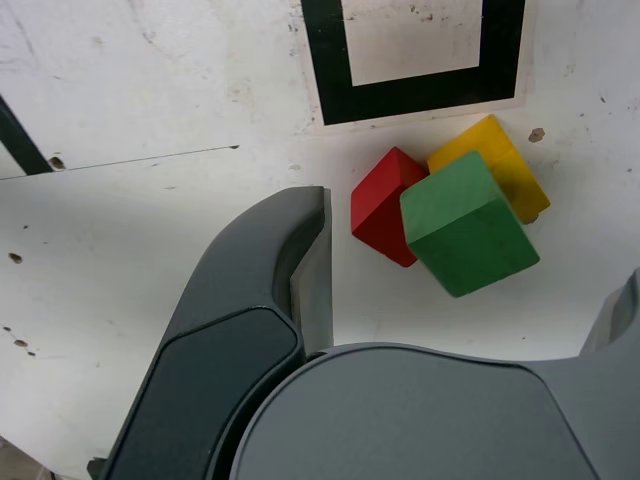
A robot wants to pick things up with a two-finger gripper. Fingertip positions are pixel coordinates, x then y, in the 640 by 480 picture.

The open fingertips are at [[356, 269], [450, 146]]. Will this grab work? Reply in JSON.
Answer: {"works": false, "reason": "slips"}

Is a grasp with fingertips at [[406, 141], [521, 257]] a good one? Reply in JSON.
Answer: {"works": true}

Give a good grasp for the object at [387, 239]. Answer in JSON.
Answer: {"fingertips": [[419, 269], [533, 140]]}

